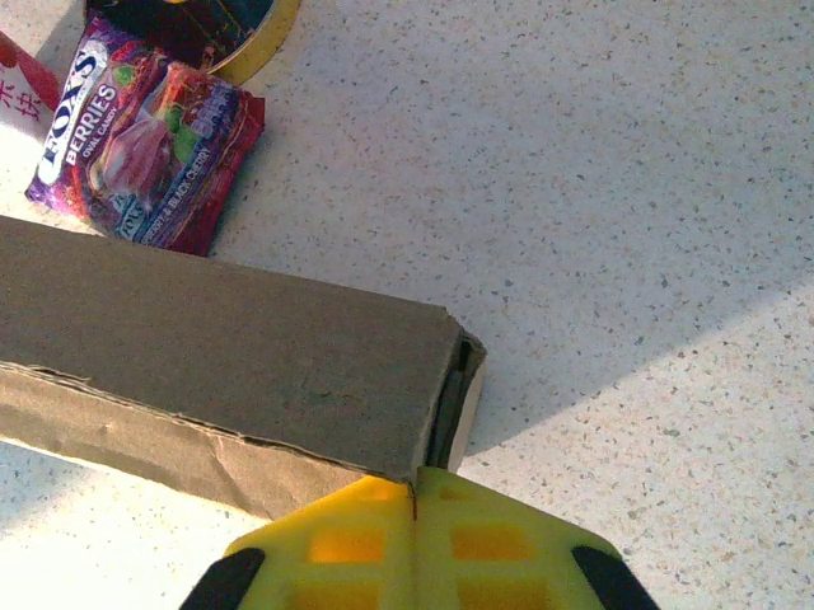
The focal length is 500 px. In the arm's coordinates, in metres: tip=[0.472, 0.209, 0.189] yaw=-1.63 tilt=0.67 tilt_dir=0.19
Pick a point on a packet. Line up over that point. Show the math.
Packet: pixel (146, 134)
Spot straight below the gripper: (480, 437)
Error right in the picture ≈ -0.184 m
Error up in the picture ≈ 0.172 m
Picture right, in the arm's axes = (cos(yaw), sin(yaw)) = (cos(-1.63), sin(-1.63)) = (-0.059, -0.998)
Picture up, in the arm's axes = (-sin(yaw), cos(yaw)) = (0.998, -0.059)
Move = error right * picture right + error up * picture up = -0.184 * (-0.059, -0.998) + 0.172 * (0.998, -0.059) = (0.183, 0.173) m
Target = tip + move = (0.472, 0.209) + (0.183, 0.173) = (0.655, 0.382) m
Length of the move = sqrt(0.183^2 + 0.173^2) = 0.252 m
Lined up to begin with (within 0.02 m)? 0.252 >= 0.02, so no
